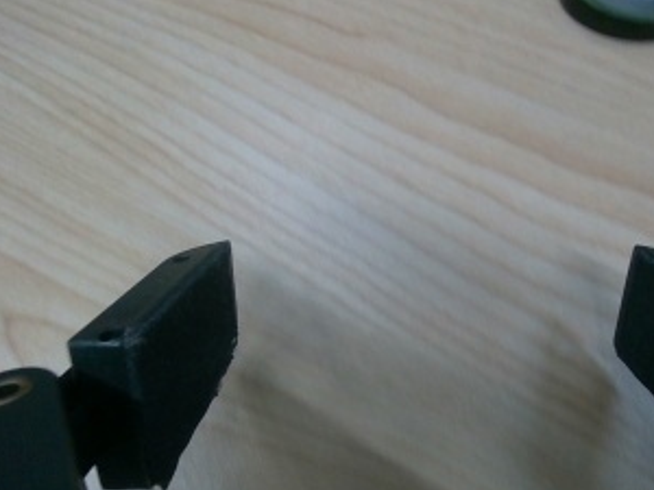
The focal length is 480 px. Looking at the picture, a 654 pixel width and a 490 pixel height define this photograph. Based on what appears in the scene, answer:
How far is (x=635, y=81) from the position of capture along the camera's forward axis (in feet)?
0.455

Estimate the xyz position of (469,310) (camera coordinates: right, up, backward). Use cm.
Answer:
(3.4, -1.6, -11.1)

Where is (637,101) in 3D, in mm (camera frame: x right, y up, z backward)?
(95, 44, -135)

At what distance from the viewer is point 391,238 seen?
0.399ft

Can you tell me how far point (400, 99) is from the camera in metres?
0.144

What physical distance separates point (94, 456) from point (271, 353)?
0.159ft

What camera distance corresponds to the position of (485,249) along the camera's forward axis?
0.385 feet

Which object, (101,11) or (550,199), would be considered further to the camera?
(101,11)

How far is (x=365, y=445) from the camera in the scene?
0.330ft

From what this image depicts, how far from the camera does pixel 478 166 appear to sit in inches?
5.09

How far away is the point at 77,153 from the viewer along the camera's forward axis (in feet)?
0.478

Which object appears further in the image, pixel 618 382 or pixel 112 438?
pixel 618 382

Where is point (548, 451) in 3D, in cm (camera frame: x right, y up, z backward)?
(4.7, -4.4, -9.5)

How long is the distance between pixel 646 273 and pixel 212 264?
77 millimetres

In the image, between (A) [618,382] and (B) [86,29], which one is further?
(B) [86,29]

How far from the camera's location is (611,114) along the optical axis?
133 millimetres

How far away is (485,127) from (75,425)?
12.1 centimetres

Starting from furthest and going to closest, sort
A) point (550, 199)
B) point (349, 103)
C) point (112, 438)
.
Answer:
point (349, 103), point (550, 199), point (112, 438)

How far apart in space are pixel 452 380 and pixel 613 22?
136 millimetres

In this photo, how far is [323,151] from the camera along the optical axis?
0.137 meters

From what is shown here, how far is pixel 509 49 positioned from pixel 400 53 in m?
0.036

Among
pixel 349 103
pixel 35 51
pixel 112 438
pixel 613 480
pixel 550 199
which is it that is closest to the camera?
pixel 112 438

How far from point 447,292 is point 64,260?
0.322 ft
